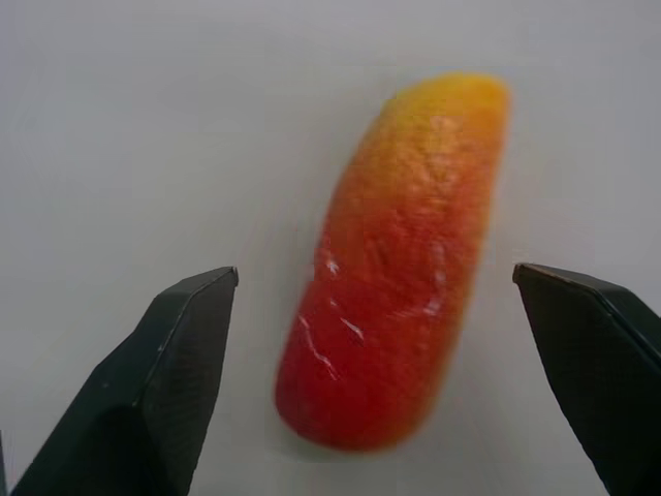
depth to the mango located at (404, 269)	10.3 centimetres
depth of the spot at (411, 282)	10.2 centimetres
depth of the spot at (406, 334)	9.9 centimetres
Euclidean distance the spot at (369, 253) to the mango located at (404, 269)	1.0 centimetres
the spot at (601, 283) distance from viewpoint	7.7 centimetres
